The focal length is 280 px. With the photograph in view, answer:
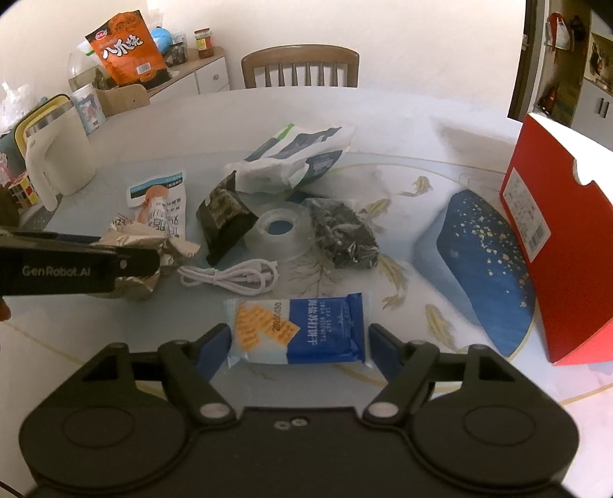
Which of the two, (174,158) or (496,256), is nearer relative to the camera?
(496,256)

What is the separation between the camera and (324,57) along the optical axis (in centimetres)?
83.1

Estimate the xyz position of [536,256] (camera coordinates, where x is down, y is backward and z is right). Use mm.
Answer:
(-5, -177, 195)

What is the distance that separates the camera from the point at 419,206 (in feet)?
0.801

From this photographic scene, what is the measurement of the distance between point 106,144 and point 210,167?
0.317 metres

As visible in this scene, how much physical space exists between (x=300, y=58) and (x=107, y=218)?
0.919 metres

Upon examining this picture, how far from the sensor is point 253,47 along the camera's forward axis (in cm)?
88.0

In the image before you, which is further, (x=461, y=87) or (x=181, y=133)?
(x=461, y=87)

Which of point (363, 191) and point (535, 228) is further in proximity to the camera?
point (363, 191)

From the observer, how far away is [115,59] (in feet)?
1.549

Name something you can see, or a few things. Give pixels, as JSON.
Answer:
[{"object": "coiled white cable", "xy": [234, 276]}, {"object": "open red cardboard box", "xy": [556, 245]}]

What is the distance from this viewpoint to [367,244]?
0.611 ft

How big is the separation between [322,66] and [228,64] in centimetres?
38.7

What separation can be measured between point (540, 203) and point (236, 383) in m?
0.267

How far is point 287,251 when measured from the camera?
0.213 metres

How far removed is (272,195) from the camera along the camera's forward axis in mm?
256

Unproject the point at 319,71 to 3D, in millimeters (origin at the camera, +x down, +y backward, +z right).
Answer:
(-722, -903, 70)

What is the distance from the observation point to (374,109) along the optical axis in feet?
1.326
